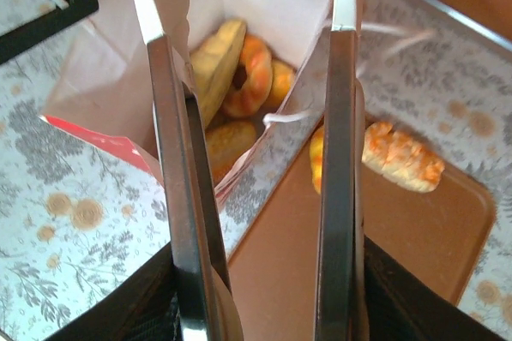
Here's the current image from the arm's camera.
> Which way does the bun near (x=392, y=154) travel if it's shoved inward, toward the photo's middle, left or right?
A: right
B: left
B
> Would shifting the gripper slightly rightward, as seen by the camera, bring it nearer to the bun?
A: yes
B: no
A
